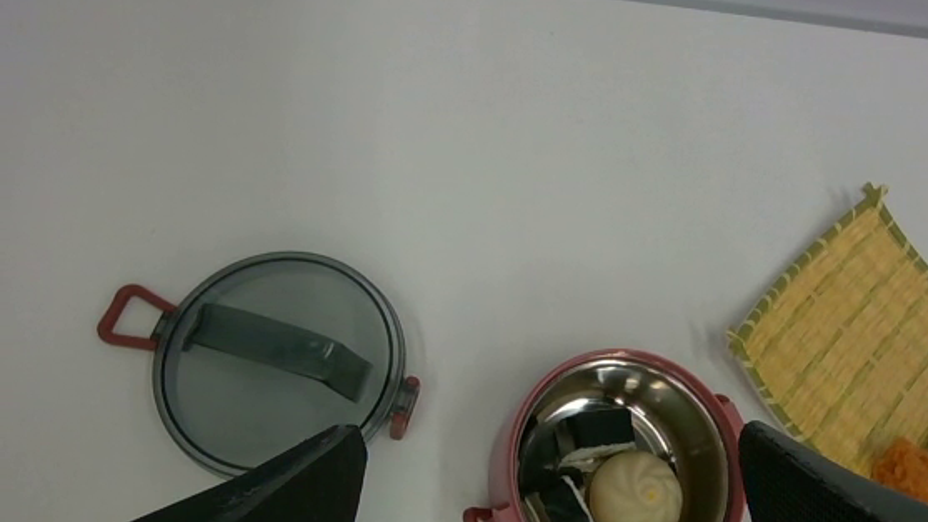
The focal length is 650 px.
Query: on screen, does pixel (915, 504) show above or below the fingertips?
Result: below
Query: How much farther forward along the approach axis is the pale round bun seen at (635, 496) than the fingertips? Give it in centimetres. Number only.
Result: 10.7
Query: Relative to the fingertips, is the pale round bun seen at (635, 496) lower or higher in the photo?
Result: lower
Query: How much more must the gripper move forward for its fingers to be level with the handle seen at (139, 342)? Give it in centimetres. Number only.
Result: 16.9
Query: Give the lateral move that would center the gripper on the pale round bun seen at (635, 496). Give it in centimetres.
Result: right: 5.4
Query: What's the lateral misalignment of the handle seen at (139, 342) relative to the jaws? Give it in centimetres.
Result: left: 24.2
